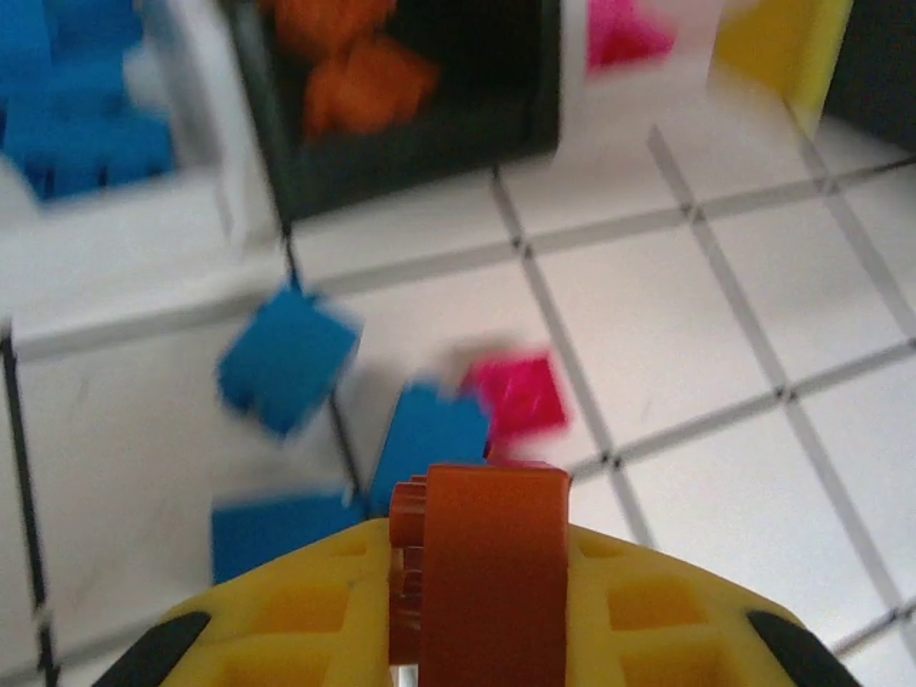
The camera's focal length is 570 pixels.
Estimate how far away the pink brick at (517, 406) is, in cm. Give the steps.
Actual size ≈ 3.1 cm
Edge pixels: (501, 356), (528, 438)
Size in the image = √((528 - 501)² + (438 - 356)²) = 86 px
Depth = focal length · actual size / size in the image = 570 · 3.1 / 86 = 20.5 cm
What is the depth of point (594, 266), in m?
0.26
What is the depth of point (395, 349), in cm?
22.5
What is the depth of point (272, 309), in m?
0.19
